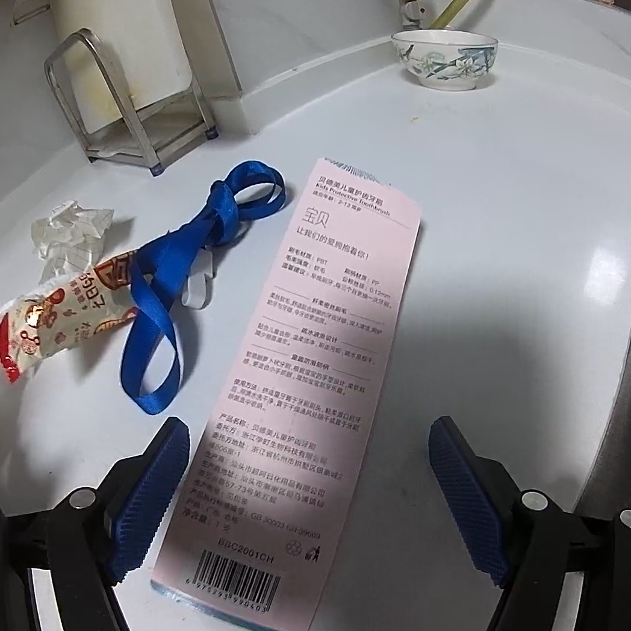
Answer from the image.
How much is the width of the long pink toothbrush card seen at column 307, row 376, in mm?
55

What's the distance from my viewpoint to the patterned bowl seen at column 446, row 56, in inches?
10.5

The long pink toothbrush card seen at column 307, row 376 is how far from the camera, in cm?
13.2

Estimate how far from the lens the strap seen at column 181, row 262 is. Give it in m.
0.175

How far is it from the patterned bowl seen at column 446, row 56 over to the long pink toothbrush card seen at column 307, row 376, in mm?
343

